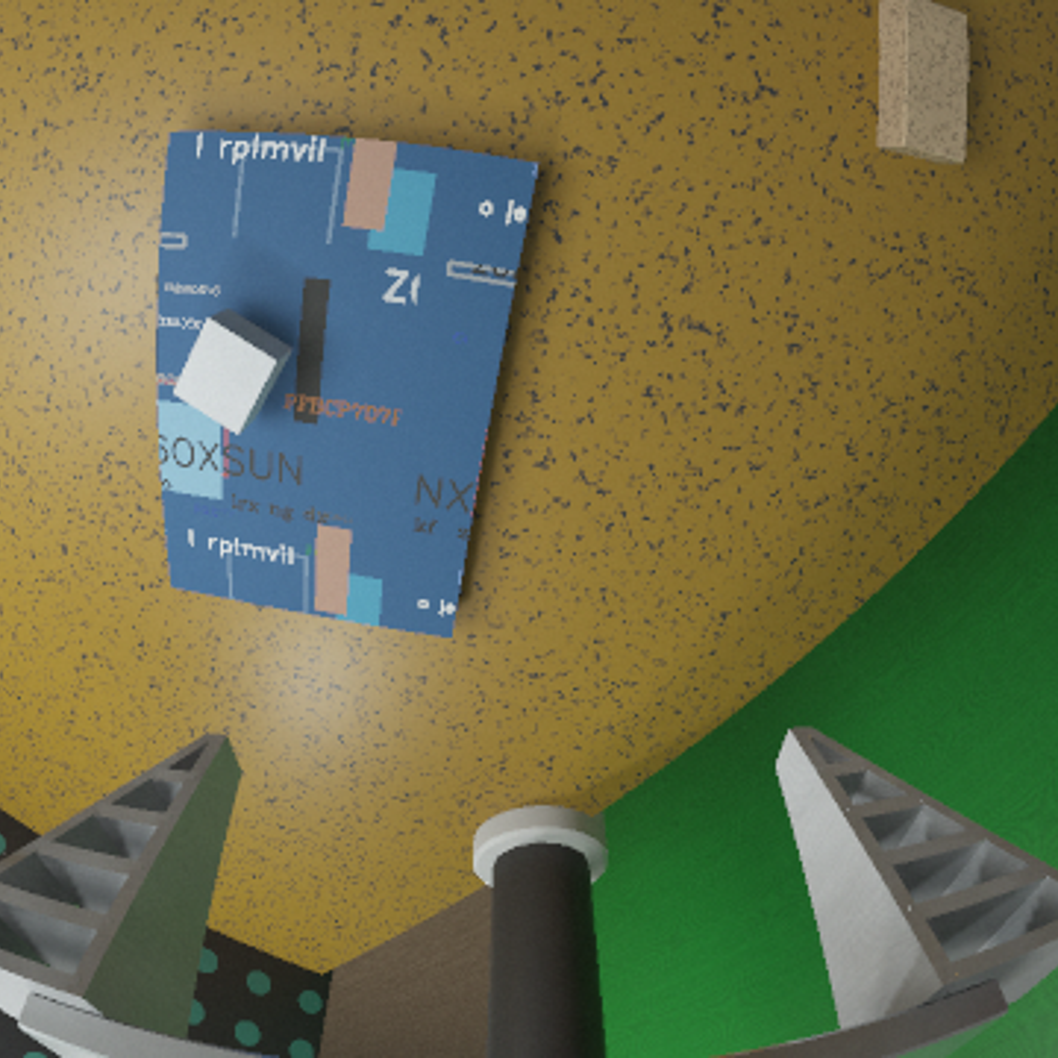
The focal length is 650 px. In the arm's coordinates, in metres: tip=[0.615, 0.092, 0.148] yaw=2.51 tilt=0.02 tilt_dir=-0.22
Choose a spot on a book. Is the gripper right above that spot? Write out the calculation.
Book: at (357, 377)
Going straight down, the gripper lands at: (512, 421)
Error right in the image ~ -0.060 m
Error up in the image ~ 0.023 m
Image right, in the arm's axes = (cos(yaw), sin(yaw)) = (cos(2.51), sin(2.51)) = (-0.807, 0.590)
Image up, in the arm's axes = (-sin(yaw), cos(yaw)) = (-0.590, -0.807)
Move = error right * image right + error up * image up = -0.060 * (-0.807, 0.590) + 0.023 * (-0.590, -0.807) = (0.035, -0.054) m
Target = tip + move = (0.615, 0.092) + (0.035, -0.054) = (0.650, 0.038) m
Length of the move = sqrt(0.035**2 + (-0.054)**2) = 0.064 m
Lined up (within 0.02 m)? 0.064 >= 0.02, so no
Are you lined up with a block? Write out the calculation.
Block: at (230, 368)
Going straight down, the gripper lands at: (512, 421)
Error right in the image ~ -0.104 m
Error up in the image ~ 0.034 m
Image right, in the arm's axes = (cos(yaw), sin(yaw)) = (cos(2.51), sin(2.51)) = (-0.807, 0.590)
Image up, in the arm's axes = (-sin(yaw), cos(yaw)) = (-0.590, -0.807)
Move = error right * image right + error up * image up = -0.104 * (-0.807, 0.590) + 0.034 * (-0.590, -0.807) = (0.064, -0.089) m
Target = tip + move = (0.615, 0.092) + (0.064, -0.089) = (0.679, 0.003) m
Length of the move = sqrt(0.064**2 + (-0.089)**2) = 0.110 m
Lined up (within 0.02 m)? 0.110 >= 0.02, so no
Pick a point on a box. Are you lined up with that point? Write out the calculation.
Box: at (924, 80)
Going straight down, the gripper lands at: (512, 421)
Error right in the image ~ 0.155 m
Error up in the image ~ 0.156 m
Image right, in the arm's axes = (cos(yaw), sin(yaw)) = (cos(2.51), sin(2.51)) = (-0.807, 0.590)
Image up, in the arm's axes = (-sin(yaw), cos(yaw)) = (-0.590, -0.807)
Move = error right * image right + error up * image up = 0.155 * (-0.807, 0.590) + 0.156 * (-0.590, -0.807) = (-0.217, -0.034) m
Target = tip + move = (0.615, 0.092) + (-0.217, -0.034) = (0.398, 0.058) m
Length of the move = sqrt((-0.217)**2 + (-0.034)**2) = 0.220 m
Lined up (within 0.02 m)? 0.220 >= 0.02, so no
